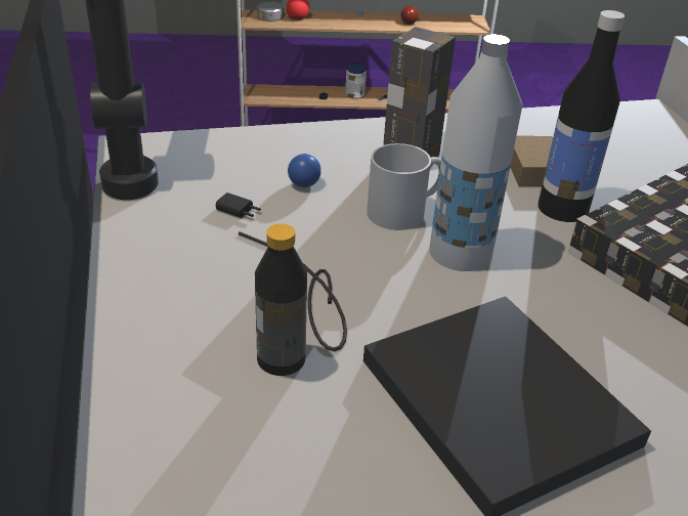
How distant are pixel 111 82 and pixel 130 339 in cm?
37.6

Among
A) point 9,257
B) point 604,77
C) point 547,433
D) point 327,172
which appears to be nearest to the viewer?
point 9,257

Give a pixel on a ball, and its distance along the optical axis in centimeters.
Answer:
(304, 170), 120.6 centimeters

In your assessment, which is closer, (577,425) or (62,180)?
(577,425)

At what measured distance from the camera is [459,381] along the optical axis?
88.6 centimetres

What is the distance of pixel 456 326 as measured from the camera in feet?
3.146

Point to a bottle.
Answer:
[584,128]

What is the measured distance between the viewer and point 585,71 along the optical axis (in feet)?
3.558

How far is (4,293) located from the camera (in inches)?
26.70

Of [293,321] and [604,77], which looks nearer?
[293,321]

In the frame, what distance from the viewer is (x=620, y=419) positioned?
854mm

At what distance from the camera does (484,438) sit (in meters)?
0.823

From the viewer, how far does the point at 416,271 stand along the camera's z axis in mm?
1084

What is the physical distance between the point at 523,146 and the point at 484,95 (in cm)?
37.4

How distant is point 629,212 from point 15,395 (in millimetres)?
828

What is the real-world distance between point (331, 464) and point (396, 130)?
623 mm

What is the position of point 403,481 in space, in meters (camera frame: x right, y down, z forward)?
(0.061, 0.227, 0.807)

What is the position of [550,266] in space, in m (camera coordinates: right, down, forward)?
(0.284, 0.012, 1.107)

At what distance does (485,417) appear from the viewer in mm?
846
